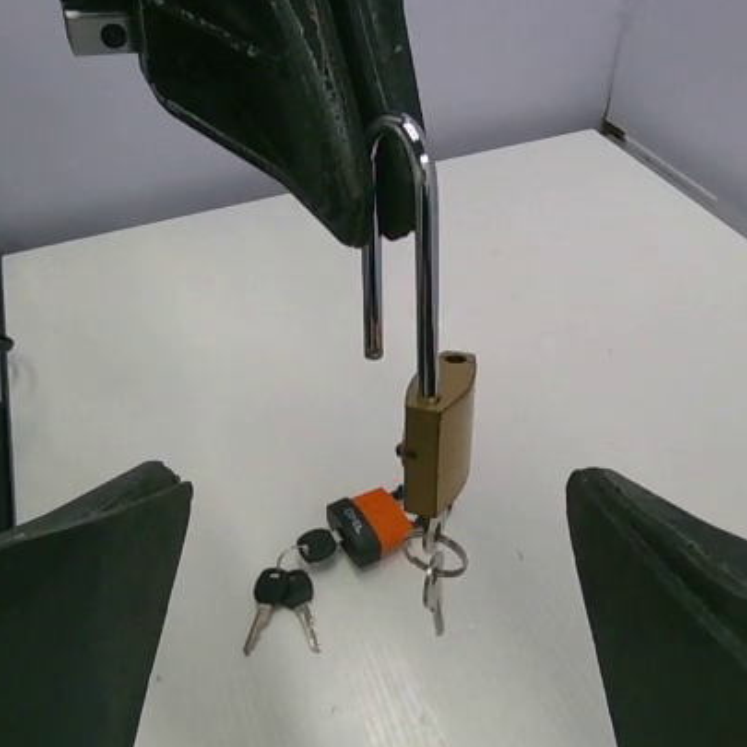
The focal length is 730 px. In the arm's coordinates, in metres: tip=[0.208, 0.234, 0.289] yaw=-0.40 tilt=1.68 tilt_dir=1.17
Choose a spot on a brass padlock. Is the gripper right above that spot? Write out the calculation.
Brass padlock: at (439, 434)
Going straight down, the gripper lands: below the picture
Offset right in the picture ≈ 0.013 m
Offset up in the picture ≈ 0.005 m
Picture right, in the arm's axes = (cos(yaw), sin(yaw)) = (cos(-0.40), sin(-0.40)) = (0.921, -0.389)
Picture up, in the arm's axes = (-sin(yaw), cos(yaw)) = (0.389, 0.921)
Move = offset right × picture right + offset up × picture up = 0.013 × (0.921, -0.389) + 0.005 × (0.389, 0.921) = (0.014, 0.000) m
Goal = tip + move = (0.208, 0.234) + (0.014, 0.000) = (0.222, 0.234) m
Distance to move = √(0.014² + 0.000²) = 0.014 m
Lined up (within 0.02 m)? 0.014 < 0.02, so yes
